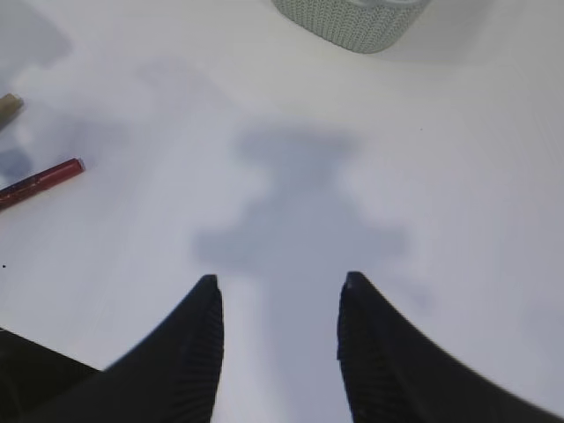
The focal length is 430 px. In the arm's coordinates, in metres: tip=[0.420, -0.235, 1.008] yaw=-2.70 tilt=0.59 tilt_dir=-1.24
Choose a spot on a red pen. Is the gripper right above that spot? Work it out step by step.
Red pen: pixel (46, 180)
Spot straight below the gripper: (253, 273)
Error right in the image ≈ -0.161 m
Error up in the image ≈ 0.074 m
Image right, in the arm's axes = (cos(yaw), sin(yaw)) = (cos(-2.70), sin(-2.70)) = (-0.904, -0.427)
Image up, in the arm's axes = (-sin(yaw), cos(yaw)) = (0.427, -0.904)
Move = error right × image right + error up × image up = -0.161 × (-0.904, -0.427) + 0.074 × (0.427, -0.904) = (0.177, 0.002) m
Target = tip + move = (0.420, -0.235) + (0.177, 0.002) = (0.597, -0.233) m
Distance to move = √(0.177² + 0.002²) = 0.177 m
Lined up (within 0.02 m)? 0.177 ≥ 0.02, so no
